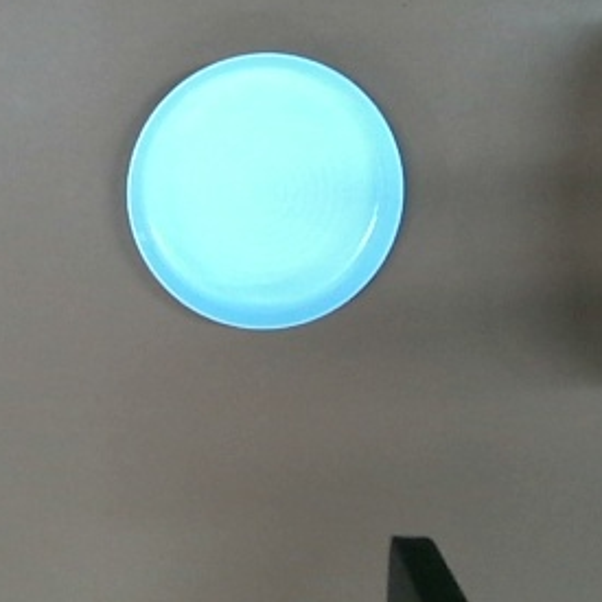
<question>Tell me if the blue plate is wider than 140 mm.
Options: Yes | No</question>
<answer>Yes</answer>
